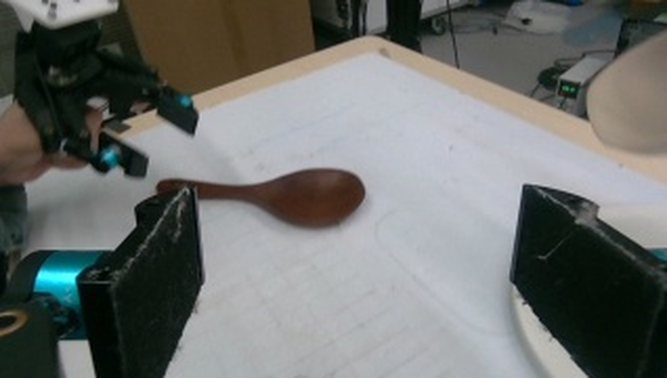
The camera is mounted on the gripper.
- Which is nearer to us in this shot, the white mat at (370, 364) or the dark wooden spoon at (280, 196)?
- the white mat
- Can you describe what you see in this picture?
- A brown wooden spoon lies on a white-covered table between my black gripper fingers, with another black gripper at the upper left and a cluttered floor in the background.
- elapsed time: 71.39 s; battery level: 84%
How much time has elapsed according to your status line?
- 71.39 s
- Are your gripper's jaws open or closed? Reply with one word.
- Open
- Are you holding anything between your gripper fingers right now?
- No, my gripper is empty.
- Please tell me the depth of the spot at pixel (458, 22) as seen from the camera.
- 256.1 cm
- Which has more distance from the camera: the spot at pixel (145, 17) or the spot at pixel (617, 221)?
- the spot at pixel (145, 17)
